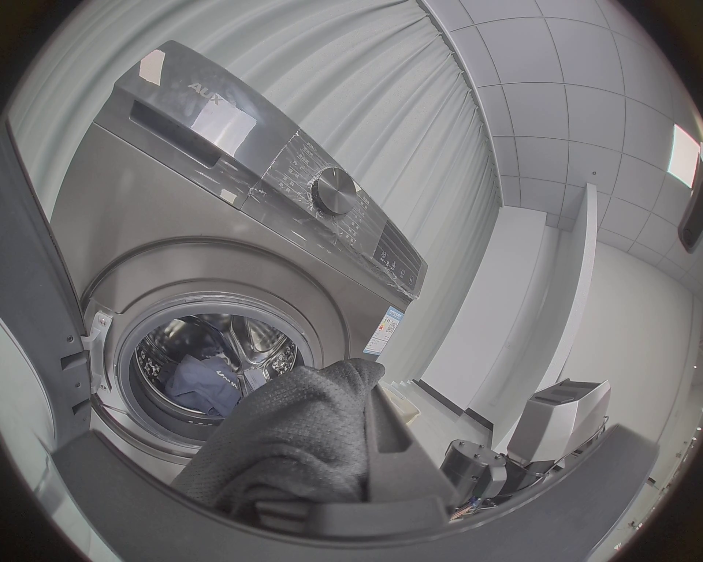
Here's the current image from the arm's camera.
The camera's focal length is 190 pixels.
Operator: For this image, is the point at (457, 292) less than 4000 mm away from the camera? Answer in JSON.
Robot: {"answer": true}
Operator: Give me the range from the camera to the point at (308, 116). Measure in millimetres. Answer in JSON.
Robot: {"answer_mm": 617}
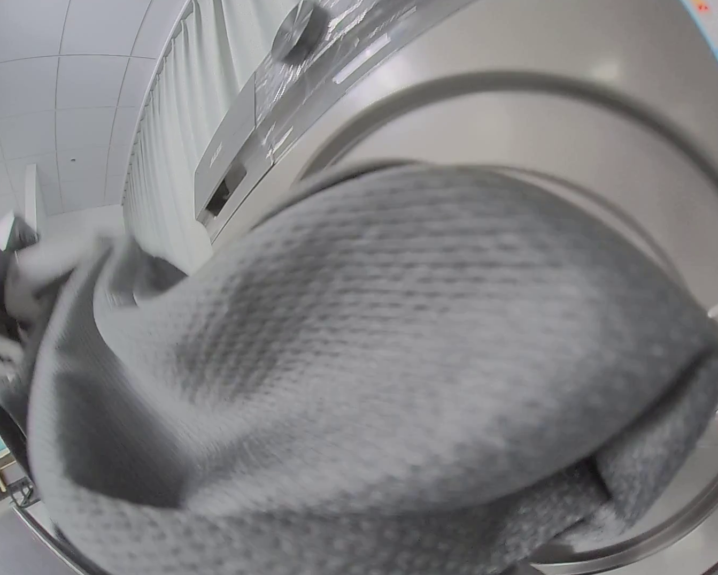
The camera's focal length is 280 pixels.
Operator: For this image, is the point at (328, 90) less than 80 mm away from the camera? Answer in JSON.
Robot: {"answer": false}
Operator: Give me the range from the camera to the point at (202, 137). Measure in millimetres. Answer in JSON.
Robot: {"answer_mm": 1337}
